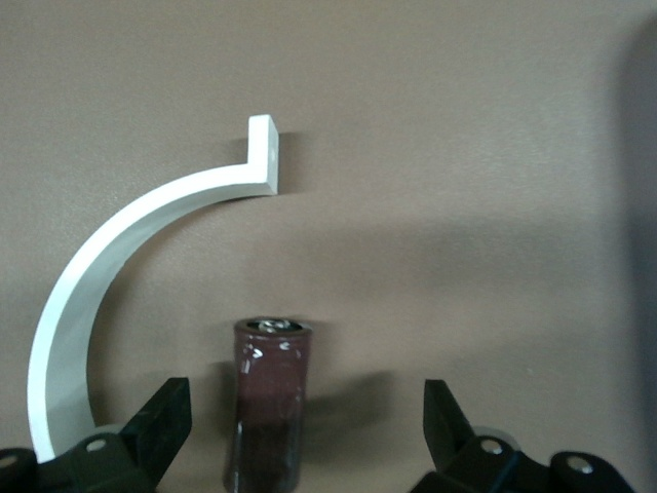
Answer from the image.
- In the camera view, is neither 'the gripper is left of the white curved bracket' nor 'the white curved bracket is right of the gripper' false?
A. yes
B. no
- B. no
- If a flashlight at the electrolytic capacitor were aimed straight at the white curved bracket, which way across the photo would its beam point, right or left?
A. left
B. right
- A. left
- A graduated filter darkens the photo progressively toward its top edge. Which of the white curved bracket or the electrolytic capacitor gets darkened more?
A. the white curved bracket
B. the electrolytic capacitor
- A. the white curved bracket
- Suppose the image is rotated 180 degrees. Which of the white curved bracket or the electrolytic capacitor would end up nearer the bottom edge?
A. the electrolytic capacitor
B. the white curved bracket
- B. the white curved bracket
